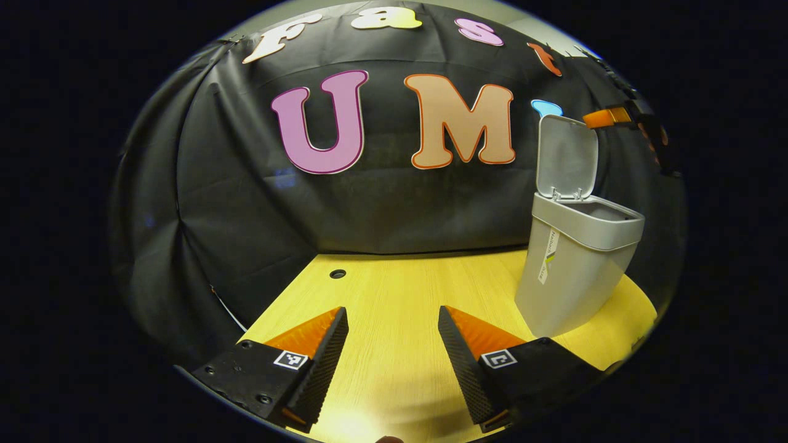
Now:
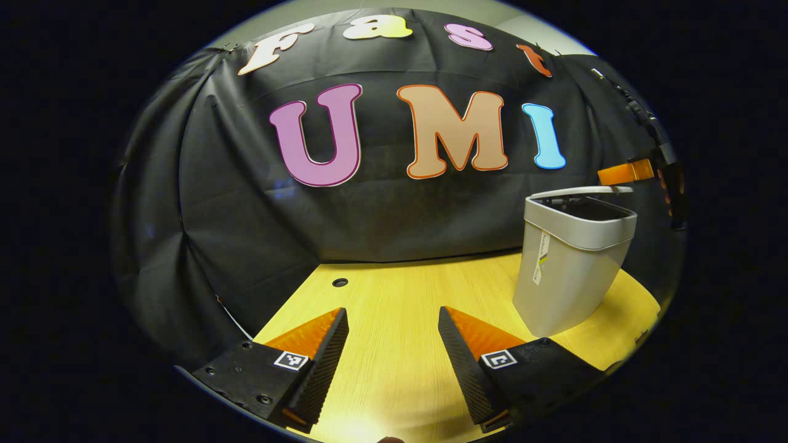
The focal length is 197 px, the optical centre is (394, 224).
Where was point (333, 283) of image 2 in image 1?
[331, 274]
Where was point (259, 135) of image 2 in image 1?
[260, 122]
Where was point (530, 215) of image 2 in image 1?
[539, 211]
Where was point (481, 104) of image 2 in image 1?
[490, 97]
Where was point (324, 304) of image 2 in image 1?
[320, 297]
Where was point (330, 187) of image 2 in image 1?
[331, 174]
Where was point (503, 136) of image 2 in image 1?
[511, 130]
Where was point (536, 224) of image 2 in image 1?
[545, 220]
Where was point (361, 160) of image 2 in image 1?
[364, 148]
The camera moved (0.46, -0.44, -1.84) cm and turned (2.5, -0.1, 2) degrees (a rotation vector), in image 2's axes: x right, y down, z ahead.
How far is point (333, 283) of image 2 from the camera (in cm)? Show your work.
In image 1: (331, 274)
Lens distortion: too large to triangulate
Estimated depth ~ 55.1 cm
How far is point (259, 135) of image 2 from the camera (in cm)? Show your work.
In image 1: (260, 122)
Lens distortion: too large to triangulate
Estimated depth ~ 42.0 cm
